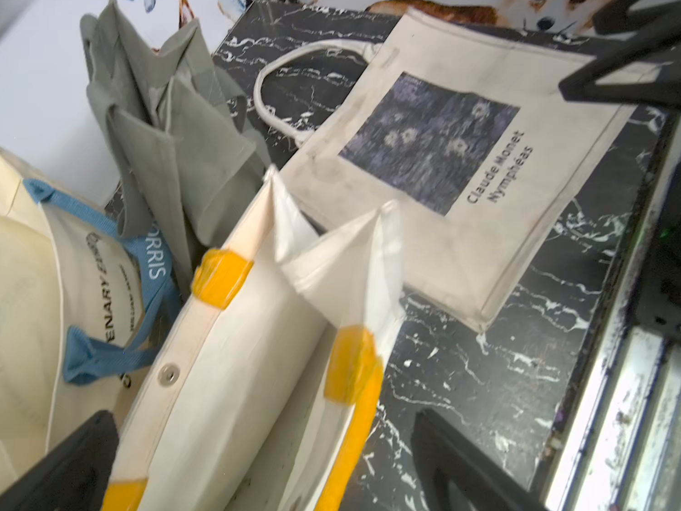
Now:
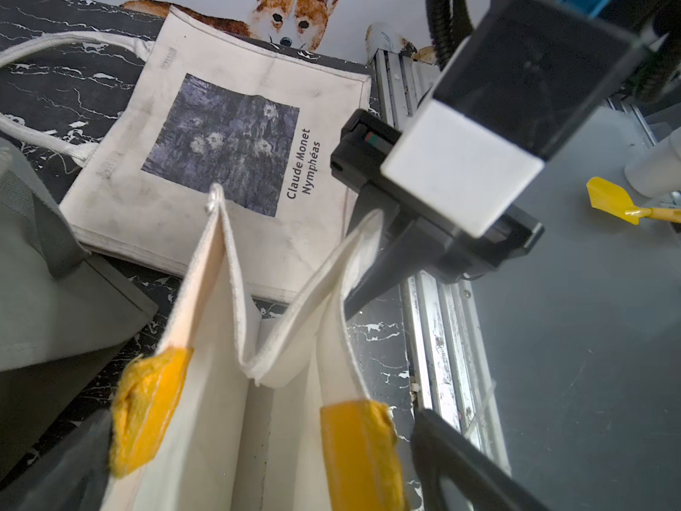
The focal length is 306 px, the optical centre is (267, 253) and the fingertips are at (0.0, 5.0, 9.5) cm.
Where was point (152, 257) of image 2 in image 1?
[325, 222]
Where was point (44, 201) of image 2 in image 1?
[267, 168]
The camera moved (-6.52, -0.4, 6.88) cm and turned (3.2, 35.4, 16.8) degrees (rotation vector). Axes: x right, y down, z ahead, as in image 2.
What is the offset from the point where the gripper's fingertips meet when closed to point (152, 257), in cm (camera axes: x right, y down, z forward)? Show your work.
Match in image 1: (325, 222)
Lens distortion: small
Corrected for the turn = (325, 222) rotated by (-3.2, -35.4, -16.8) degrees = (119, 251)
Parallax in x = 119 − 152 = -33 px
Pixels from centre = 119 − 267 = -148 px
Depth = (focal length × move right − pixels from centre × move ahead) / parallax = (306 × (-6.52) − (-148) × 6.88) / (-33) = (-1995.12 − (-1018.24)) / (-33) = -976.88 / (-33) = 29.6 cm
Right of the camera = (x − centre x) × depth / focal length = (152 − 267) × 29.6 / 306 = -11.1 cm
Down from the camera = (y − centre y) × depth / focal length = (257 − 253) × 29.6 / 306 = 0.4 cm
From the fingertips = (right, down, depth) − fingertips = (-11.1, 0.4, 29.6) − (0.0, 5.0, 9.5) = (-11.1, -4.6, 20.1) cm
Between the fingers? no
